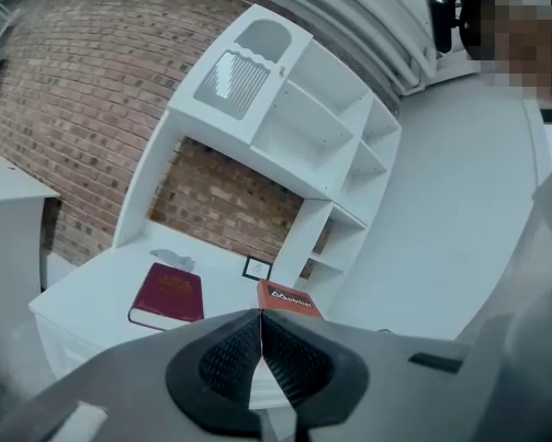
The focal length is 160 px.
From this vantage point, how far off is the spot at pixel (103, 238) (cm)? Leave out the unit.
61

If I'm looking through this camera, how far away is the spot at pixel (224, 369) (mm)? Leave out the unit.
60

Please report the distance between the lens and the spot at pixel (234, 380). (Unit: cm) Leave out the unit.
7

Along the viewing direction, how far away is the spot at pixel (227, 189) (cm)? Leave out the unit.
82

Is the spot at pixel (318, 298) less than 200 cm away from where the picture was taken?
yep

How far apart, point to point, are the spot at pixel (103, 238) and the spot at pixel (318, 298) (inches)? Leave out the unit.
48

